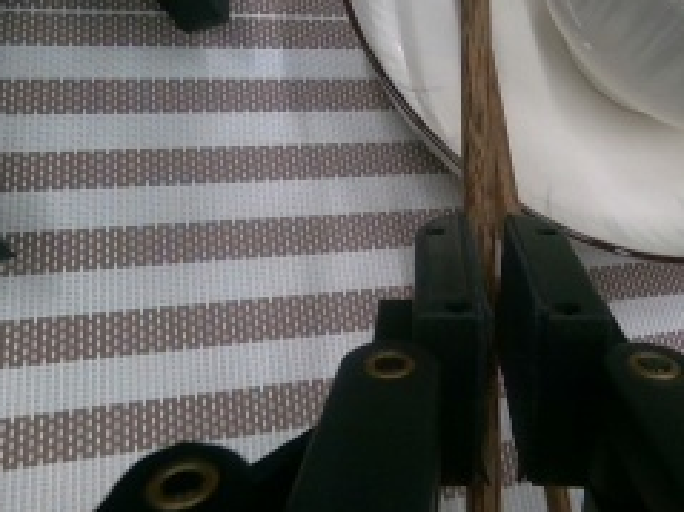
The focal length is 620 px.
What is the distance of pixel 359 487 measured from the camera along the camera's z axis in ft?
0.18

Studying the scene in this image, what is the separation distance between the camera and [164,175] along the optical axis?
175mm

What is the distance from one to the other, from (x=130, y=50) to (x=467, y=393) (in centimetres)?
15.5

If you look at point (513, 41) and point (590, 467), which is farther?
point (513, 41)

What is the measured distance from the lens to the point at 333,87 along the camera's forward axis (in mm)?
191

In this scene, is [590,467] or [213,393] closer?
[590,467]

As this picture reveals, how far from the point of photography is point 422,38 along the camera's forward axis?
0.19 metres

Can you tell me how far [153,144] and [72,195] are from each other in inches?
0.96

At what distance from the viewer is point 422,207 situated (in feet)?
0.59

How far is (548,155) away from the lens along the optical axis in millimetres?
184

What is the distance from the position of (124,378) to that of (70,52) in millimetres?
94

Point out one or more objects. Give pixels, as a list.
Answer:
- chopsticks [479, 84]

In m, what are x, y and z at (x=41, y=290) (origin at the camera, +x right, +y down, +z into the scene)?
(-0.072, 0.008, 0.162)

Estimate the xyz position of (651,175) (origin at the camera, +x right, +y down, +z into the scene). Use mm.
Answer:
(98, -26, 187)

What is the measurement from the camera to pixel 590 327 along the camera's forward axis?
0.07 meters

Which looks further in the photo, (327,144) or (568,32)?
(327,144)

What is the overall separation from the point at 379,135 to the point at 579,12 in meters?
0.07

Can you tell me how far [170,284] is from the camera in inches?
6.52
